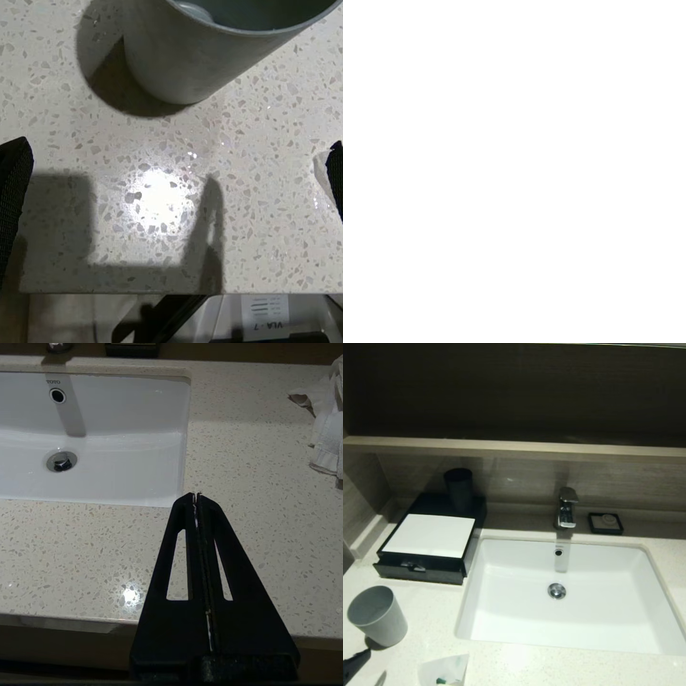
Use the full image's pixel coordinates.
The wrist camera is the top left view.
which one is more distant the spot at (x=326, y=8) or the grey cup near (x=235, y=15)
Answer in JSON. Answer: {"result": "grey cup near (x=235, y=15)"}
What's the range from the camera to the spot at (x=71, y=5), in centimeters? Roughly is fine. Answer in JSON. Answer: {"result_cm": 22}
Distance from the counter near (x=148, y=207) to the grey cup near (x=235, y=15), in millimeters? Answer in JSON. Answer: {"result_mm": 110}
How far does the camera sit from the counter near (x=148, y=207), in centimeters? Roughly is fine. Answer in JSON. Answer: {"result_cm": 21}
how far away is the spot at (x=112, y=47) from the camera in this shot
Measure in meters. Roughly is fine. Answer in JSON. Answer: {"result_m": 0.22}
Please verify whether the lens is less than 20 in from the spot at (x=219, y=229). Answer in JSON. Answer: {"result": true}
